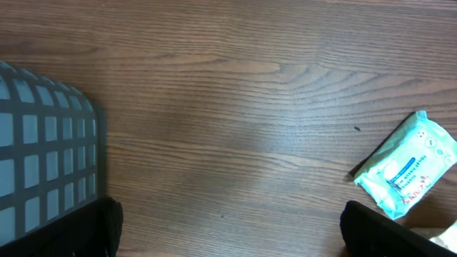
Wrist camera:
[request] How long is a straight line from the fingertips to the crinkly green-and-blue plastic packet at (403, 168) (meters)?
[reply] 0.282 meters away.
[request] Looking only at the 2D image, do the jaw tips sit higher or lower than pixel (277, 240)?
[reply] The jaw tips are higher in the 2D image.
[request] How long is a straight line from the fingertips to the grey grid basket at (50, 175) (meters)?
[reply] 0.204 meters away.
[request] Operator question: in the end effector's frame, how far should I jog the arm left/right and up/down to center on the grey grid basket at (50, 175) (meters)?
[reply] Aligning the claw with the grey grid basket at (50, 175) in the gripper's own frame takes 0.166 meters to the left and 0.061 meters down.
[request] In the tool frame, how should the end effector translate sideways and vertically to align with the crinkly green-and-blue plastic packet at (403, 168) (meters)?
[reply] Shift 0.213 meters to the right and 0.095 meters down.
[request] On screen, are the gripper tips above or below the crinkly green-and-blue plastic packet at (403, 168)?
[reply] In the photo, the gripper tips are below the crinkly green-and-blue plastic packet at (403, 168).
